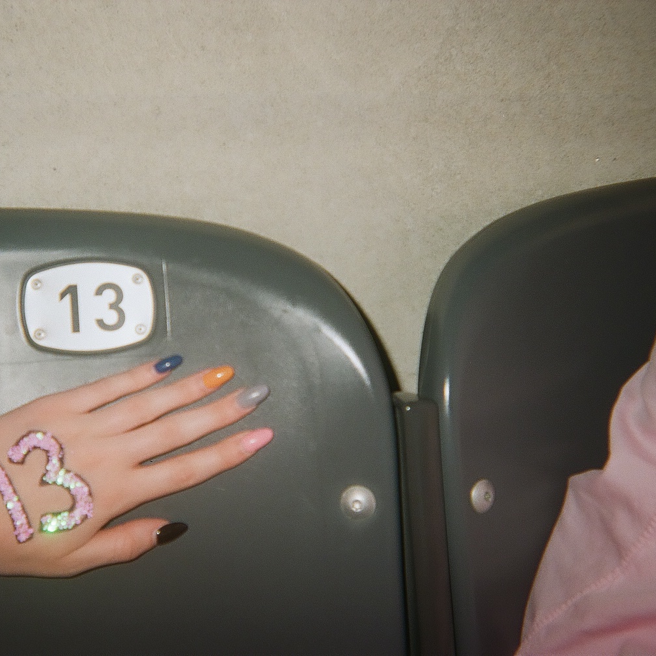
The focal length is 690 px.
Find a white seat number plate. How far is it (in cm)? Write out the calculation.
Pixel: (88, 307)
Edges: (21, 309), (154, 304)
Apparent size = sqrt((154 - 21)**2 + (309 - 304)**2) = 133 px
Real size ~ 7.1 cm
Depth = focal length * real size / apparent size = 690 * 7.1 / 133 = 36.8 cm
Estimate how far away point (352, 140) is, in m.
0.49
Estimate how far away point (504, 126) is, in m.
0.51
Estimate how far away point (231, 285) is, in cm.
36.8
